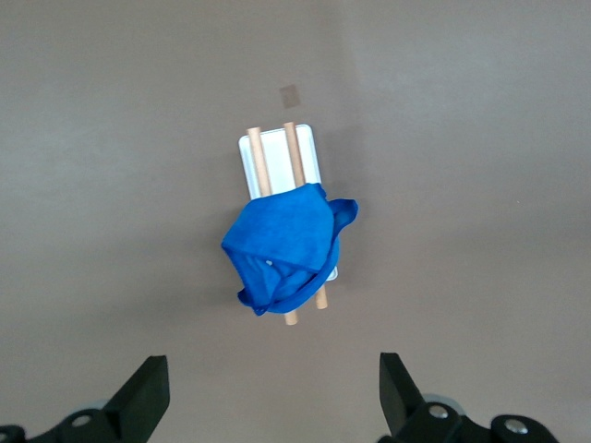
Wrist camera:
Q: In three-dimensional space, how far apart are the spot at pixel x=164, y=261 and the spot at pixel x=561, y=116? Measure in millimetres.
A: 645
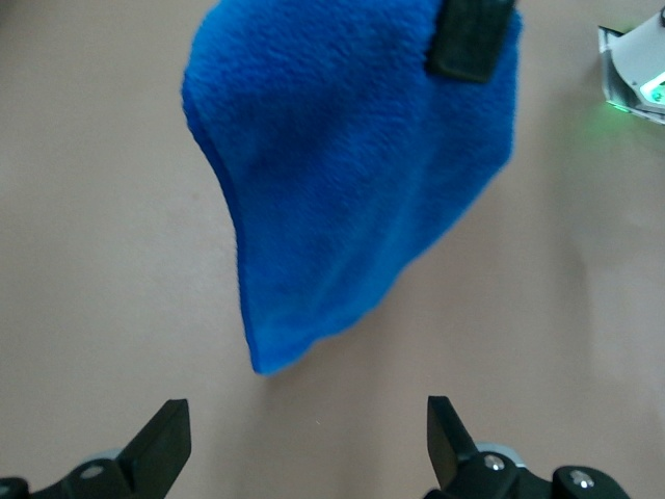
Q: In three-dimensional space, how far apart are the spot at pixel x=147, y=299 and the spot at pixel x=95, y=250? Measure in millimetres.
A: 80
